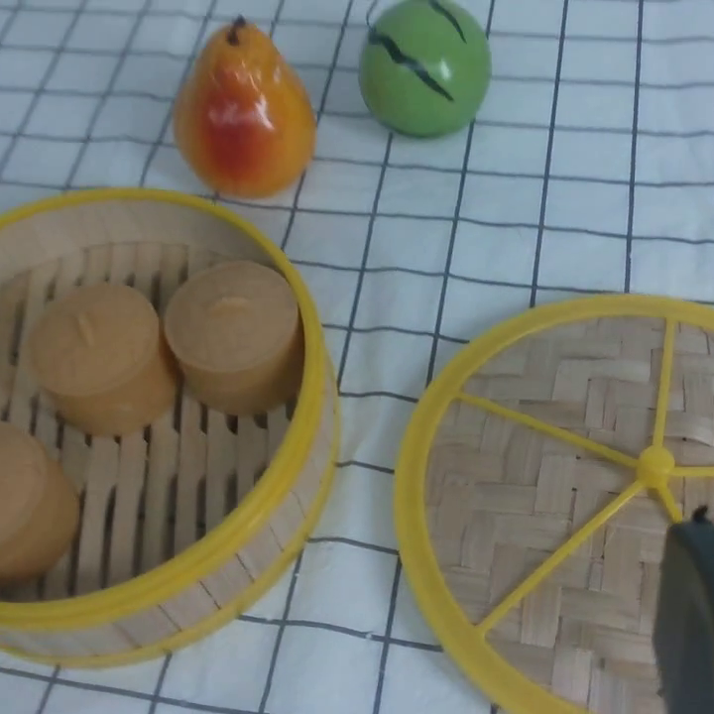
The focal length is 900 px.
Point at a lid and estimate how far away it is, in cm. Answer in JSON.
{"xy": [95, 333], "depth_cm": 41.5}
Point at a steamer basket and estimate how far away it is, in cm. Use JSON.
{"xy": [205, 489], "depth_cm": 40.9}
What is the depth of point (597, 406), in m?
0.412
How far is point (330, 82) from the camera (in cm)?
59.2
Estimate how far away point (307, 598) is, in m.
0.415
